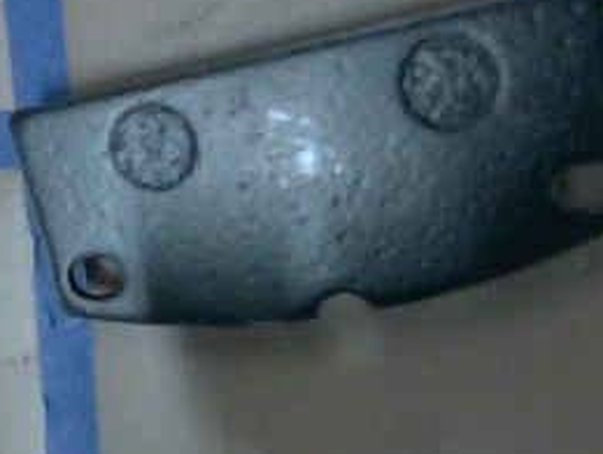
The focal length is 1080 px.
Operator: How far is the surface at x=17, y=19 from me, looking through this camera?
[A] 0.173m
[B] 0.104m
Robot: A
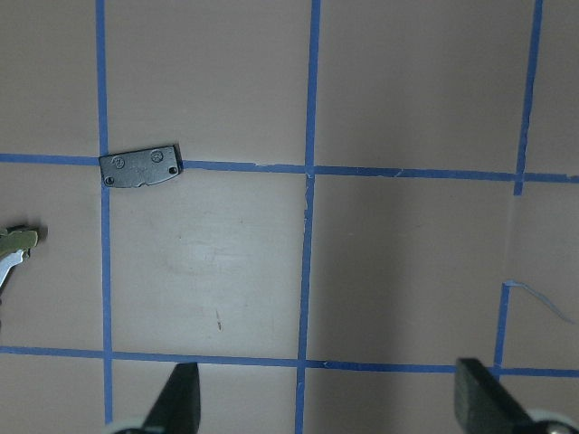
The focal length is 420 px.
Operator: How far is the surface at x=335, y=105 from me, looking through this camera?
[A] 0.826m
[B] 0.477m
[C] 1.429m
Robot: B
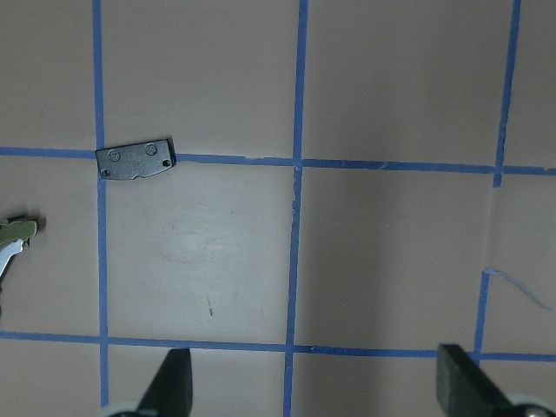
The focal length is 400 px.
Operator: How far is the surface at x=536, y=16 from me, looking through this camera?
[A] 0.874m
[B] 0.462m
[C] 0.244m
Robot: B
